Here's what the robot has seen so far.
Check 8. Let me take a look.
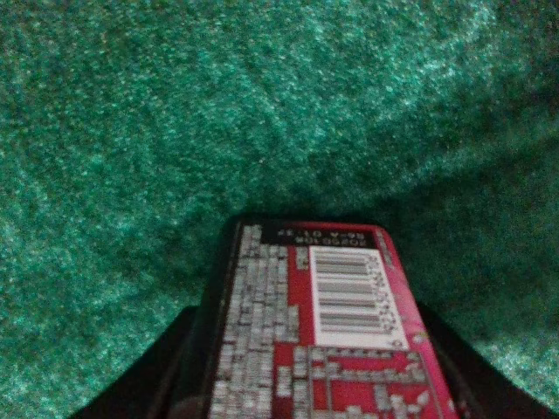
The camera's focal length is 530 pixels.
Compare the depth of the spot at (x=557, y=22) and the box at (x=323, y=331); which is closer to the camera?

The box at (x=323, y=331).

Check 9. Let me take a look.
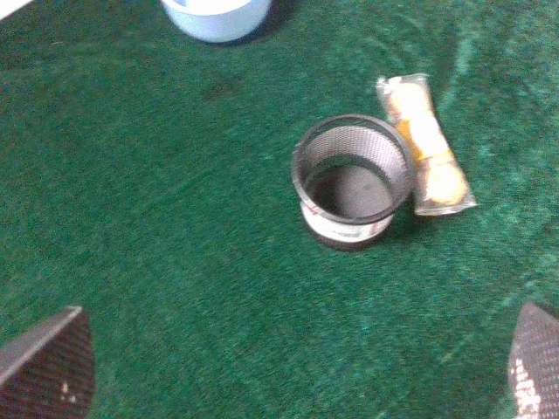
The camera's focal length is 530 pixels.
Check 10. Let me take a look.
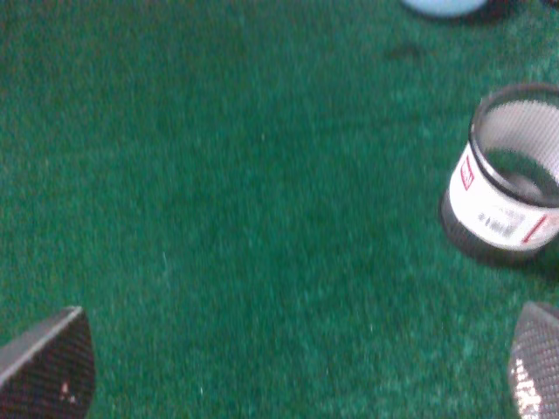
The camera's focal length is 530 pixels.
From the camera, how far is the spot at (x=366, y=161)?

43.2 centimetres.

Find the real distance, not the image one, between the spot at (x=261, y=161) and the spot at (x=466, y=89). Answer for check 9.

20.5 centimetres.

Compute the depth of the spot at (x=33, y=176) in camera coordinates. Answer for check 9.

50.6 centimetres.

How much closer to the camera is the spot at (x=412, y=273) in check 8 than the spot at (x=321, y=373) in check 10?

21.0 centimetres.

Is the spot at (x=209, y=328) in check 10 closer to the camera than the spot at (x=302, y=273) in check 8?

No.

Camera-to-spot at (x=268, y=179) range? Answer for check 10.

42.5 centimetres.

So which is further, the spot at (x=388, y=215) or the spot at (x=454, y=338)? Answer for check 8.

The spot at (x=388, y=215).

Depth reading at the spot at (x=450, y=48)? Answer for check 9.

52.0 centimetres.

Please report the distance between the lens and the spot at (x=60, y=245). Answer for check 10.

40.0 centimetres.

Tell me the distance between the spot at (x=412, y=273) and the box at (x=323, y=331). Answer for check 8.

5.5 centimetres.

